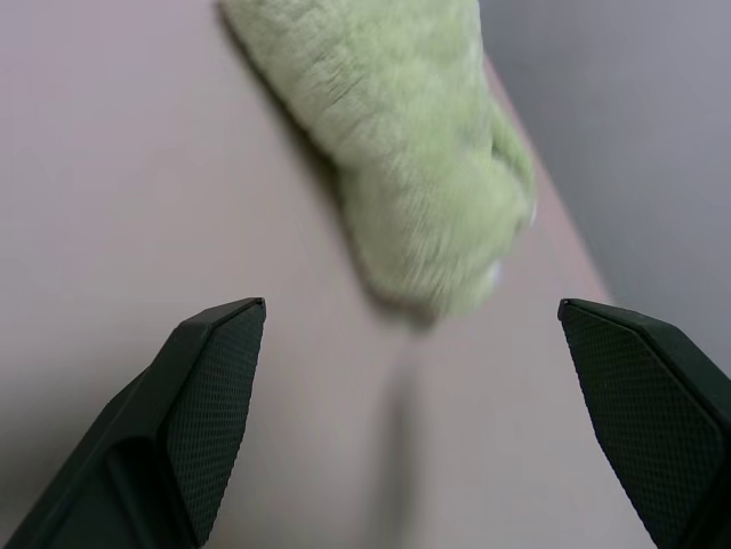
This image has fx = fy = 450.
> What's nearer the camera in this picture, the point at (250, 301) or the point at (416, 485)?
The point at (250, 301).
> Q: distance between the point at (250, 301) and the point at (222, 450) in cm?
3.1 centimeters.
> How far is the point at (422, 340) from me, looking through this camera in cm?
19.4 centimeters.
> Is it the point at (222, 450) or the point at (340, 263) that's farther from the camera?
The point at (340, 263).
